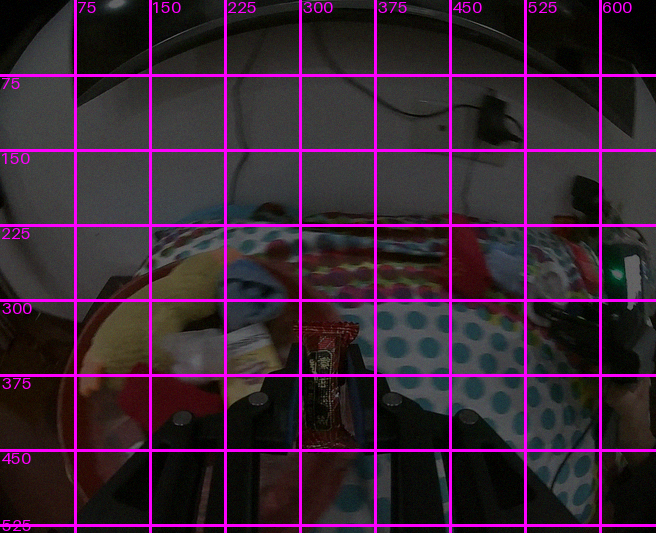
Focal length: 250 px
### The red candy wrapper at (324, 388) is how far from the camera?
Somewhere near 0.099 m.

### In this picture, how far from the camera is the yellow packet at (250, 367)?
Looks like 0.187 m.

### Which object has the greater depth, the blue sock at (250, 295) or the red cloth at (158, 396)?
The more distant is the blue sock.

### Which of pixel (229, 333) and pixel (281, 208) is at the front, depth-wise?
Pixel (229, 333) is the nearer one.

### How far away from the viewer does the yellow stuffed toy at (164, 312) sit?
That's 0.180 m.

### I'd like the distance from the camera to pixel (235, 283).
Somewhere near 0.198 m.

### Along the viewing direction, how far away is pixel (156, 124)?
The camera is 0.288 m from pixel (156, 124).

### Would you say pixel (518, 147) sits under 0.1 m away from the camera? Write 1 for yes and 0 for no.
0

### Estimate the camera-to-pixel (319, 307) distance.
Maybe 0.225 m.

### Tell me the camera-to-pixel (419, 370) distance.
Roughly 0.210 m.

